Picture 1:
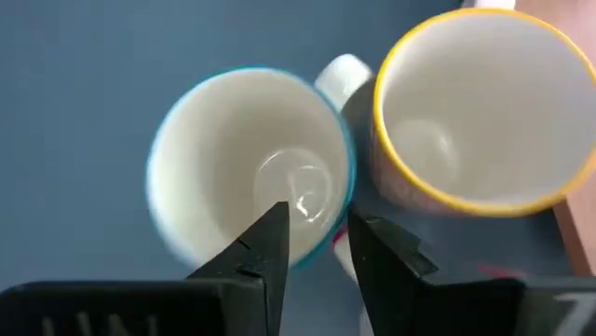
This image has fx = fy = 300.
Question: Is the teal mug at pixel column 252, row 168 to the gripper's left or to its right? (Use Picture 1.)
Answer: left

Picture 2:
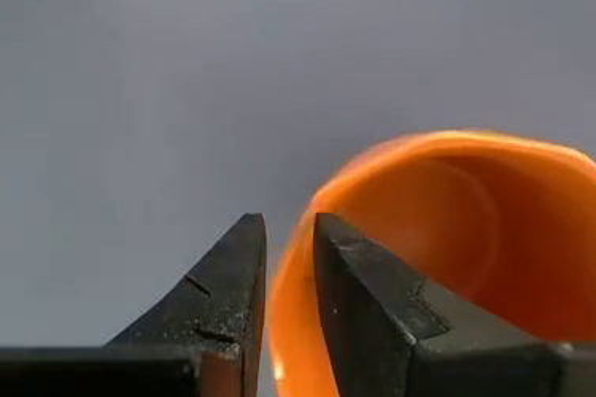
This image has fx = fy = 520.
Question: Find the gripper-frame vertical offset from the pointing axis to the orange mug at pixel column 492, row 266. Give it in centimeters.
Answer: down by 3.8 centimeters

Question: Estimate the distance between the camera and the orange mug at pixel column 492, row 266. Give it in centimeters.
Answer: 17.0 centimeters

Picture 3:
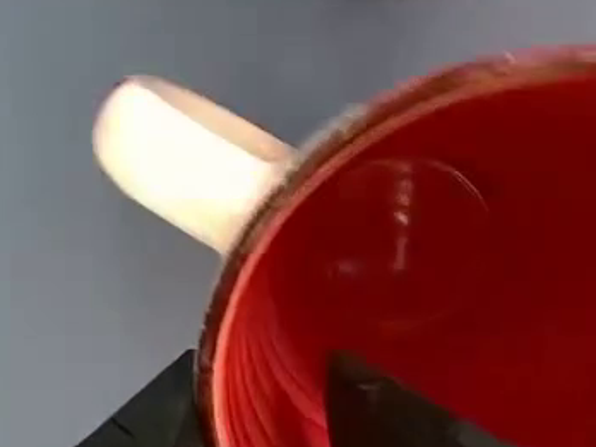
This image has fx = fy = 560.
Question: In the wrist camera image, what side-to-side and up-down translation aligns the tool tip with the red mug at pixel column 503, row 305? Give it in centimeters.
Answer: right by 5.6 centimeters and up by 0.5 centimeters

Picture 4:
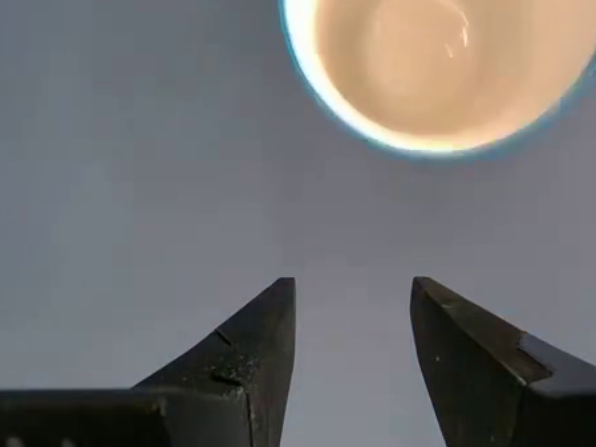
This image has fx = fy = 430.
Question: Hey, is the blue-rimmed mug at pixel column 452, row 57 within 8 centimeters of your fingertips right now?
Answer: no

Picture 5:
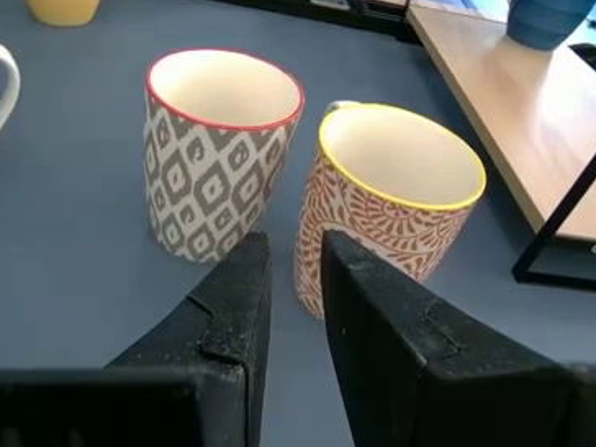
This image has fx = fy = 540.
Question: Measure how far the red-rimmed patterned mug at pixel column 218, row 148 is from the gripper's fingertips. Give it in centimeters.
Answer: 14.9 centimeters

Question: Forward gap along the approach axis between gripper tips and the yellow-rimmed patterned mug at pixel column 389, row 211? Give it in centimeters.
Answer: 11.2 centimeters

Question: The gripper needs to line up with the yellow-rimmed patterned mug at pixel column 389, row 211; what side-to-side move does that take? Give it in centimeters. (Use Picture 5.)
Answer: right by 4.5 centimeters

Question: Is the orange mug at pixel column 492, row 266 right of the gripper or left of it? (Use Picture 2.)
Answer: right

